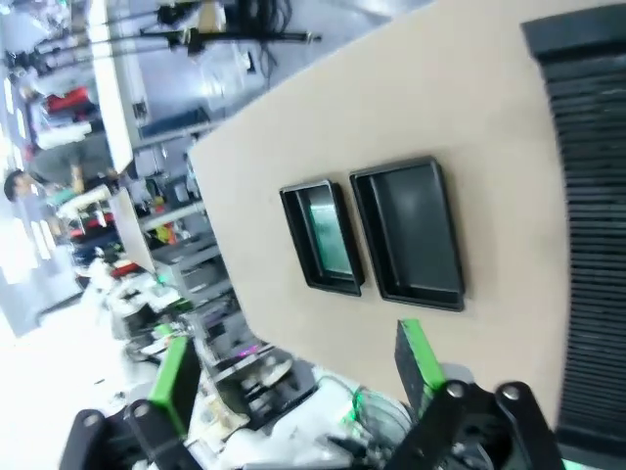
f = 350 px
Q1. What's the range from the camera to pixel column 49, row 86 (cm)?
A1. 338.5 centimeters

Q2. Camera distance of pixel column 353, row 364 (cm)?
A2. 68.4 centimeters

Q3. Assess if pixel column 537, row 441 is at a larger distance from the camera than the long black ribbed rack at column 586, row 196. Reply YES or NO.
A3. NO

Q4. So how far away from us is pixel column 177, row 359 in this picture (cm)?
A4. 11.0 centimeters

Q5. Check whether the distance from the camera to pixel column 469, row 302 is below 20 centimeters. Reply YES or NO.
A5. NO

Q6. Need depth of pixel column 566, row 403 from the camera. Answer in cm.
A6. 31.6 centimeters

